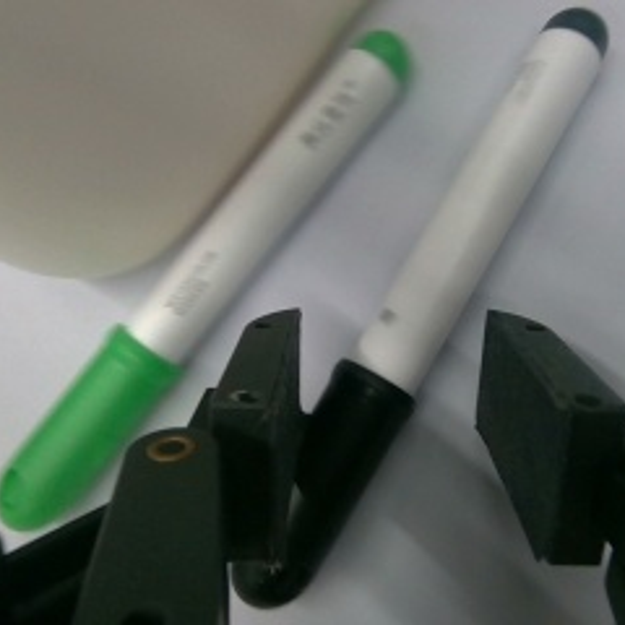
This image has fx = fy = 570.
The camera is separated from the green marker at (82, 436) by 5 in.
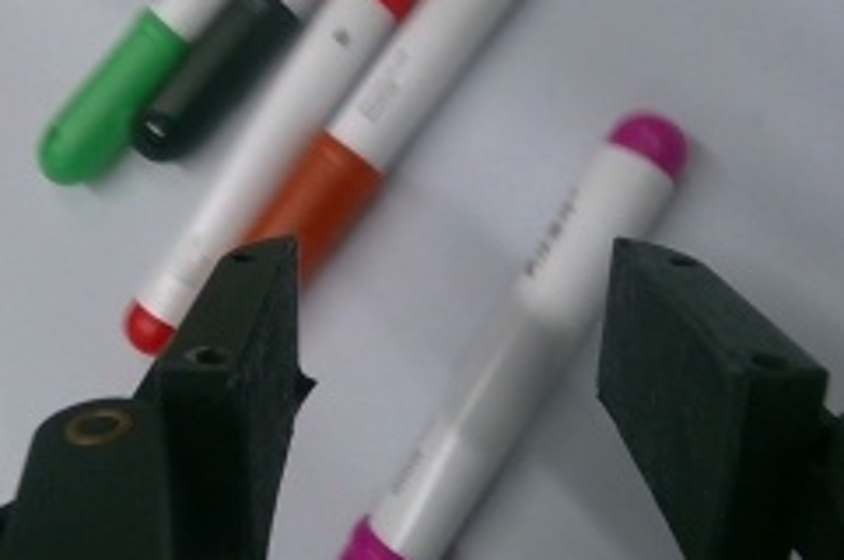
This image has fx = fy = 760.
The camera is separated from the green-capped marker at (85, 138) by 7 in.
